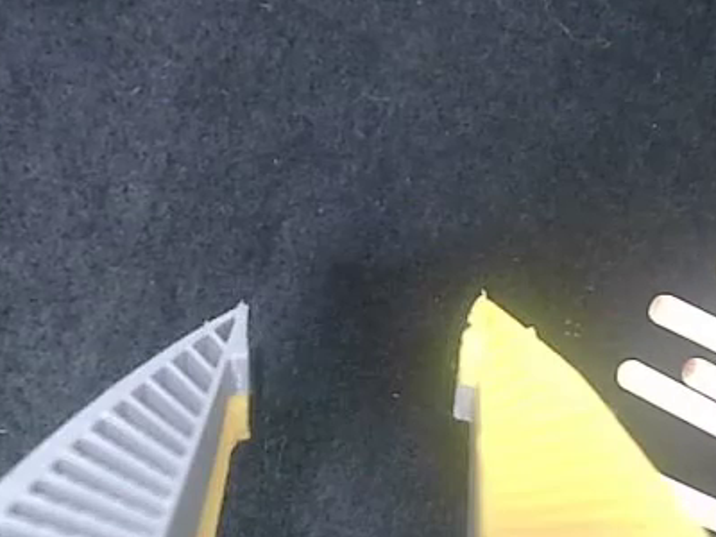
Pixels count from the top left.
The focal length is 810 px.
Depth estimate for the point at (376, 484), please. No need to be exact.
153 millimetres.
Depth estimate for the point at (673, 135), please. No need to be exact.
145 millimetres.
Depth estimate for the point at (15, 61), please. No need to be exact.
134 millimetres.
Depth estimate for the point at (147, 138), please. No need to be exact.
138 millimetres.
